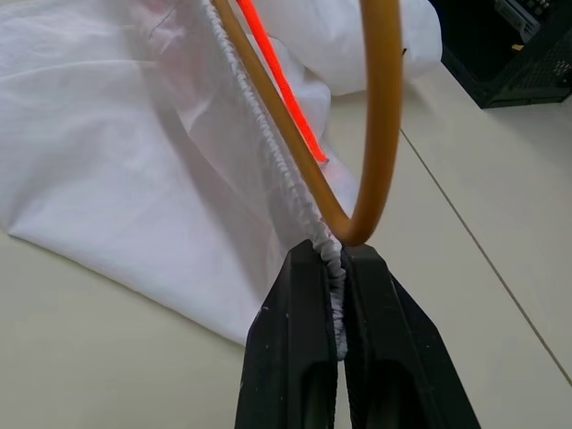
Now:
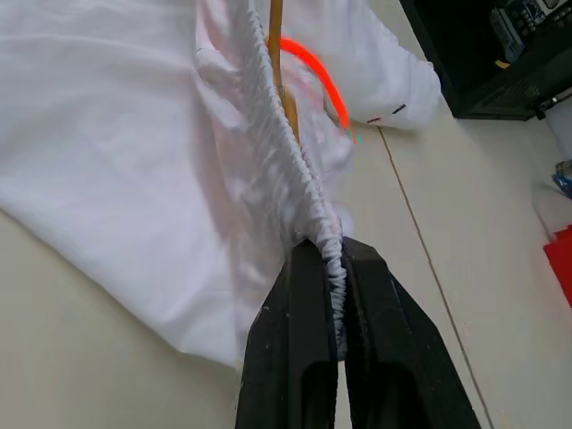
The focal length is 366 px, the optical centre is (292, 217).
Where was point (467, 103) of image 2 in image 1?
[491, 90]
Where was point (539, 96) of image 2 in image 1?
[570, 70]
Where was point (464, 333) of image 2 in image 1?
[553, 344]
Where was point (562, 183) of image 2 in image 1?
out of view
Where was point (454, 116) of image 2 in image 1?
[479, 106]
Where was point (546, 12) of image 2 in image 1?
out of view
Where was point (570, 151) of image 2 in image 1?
out of view
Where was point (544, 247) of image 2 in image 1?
out of view
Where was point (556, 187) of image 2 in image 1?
out of view
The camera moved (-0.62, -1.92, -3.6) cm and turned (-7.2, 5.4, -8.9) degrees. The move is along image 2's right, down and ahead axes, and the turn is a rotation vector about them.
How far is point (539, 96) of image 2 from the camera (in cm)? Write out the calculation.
In image 1: (570, 70)
Lens distortion: small
With the camera's turn undone = (570, 70) rotated by (7.2, -5.4, 8.9) degrees = (553, 69)
Disparity in y = 69 − 96 = -27 px
Pixels from centre = 69 − 217 = -148 px
Depth = (focal length × move down − pixels from centre × move ahead) / disparity = (366 × (-1.92) − (-148) × (-3.6)) / (-27) = (-702.72 − 532.8) / (-27) = -1235.52 / (-27) = 45.8 cm
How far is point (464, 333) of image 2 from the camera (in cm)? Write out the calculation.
In image 1: (553, 344)
Lens distortion: small
With the camera's turn undone = (553, 344) rotated by (7.2, -5.4, 8.9) degrees = (479, 321)
Disparity in x = 479 − 464 = 15 px
Pixels from centre = 479 − 292 = 187 px
Depth = (focal length × move right − pixels from centre × move ahead) / disparity = (366 × (-0.62) − 187 × (-3.6)) / 15 = (-226.92 − (-673.2)) / 15 = 446.28 / 15 = 29.8 cm
